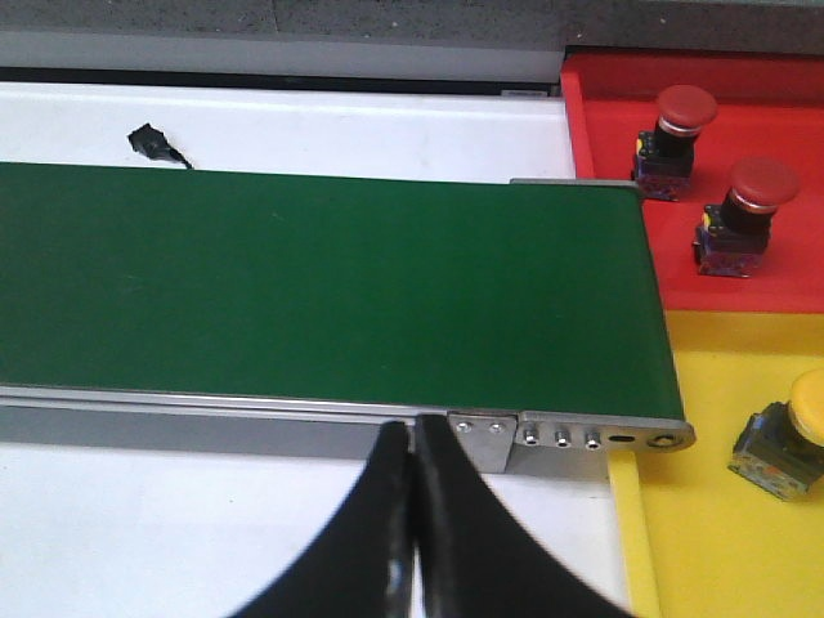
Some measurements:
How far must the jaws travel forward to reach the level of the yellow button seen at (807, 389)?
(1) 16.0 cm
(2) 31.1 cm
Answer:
(1)
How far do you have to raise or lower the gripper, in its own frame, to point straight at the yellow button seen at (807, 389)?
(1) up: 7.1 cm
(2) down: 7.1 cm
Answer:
(2)
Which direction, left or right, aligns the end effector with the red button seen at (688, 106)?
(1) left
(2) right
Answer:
(2)
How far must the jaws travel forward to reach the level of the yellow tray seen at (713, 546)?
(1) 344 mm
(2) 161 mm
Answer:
(2)
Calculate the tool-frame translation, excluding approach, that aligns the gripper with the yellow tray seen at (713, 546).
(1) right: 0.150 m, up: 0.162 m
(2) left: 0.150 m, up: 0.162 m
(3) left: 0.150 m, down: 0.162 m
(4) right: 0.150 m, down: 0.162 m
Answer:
(4)
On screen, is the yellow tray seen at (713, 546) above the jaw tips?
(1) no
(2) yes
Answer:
(1)
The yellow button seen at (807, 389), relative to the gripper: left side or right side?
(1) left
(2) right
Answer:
(2)
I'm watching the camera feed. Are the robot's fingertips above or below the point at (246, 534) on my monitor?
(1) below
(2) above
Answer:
(2)
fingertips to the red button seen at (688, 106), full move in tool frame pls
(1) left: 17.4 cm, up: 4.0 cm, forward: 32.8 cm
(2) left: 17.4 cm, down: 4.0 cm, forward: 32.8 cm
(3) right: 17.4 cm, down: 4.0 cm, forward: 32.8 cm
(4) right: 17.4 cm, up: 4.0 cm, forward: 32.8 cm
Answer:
(4)
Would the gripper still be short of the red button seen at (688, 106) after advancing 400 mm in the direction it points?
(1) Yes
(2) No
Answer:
(2)
